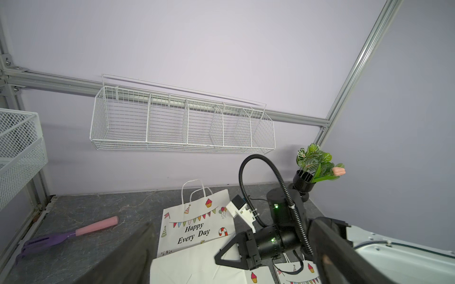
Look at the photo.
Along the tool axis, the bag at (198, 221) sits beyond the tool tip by 248 mm.
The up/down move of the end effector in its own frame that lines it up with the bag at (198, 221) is 314 mm down.
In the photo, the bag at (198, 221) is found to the left of the gripper.
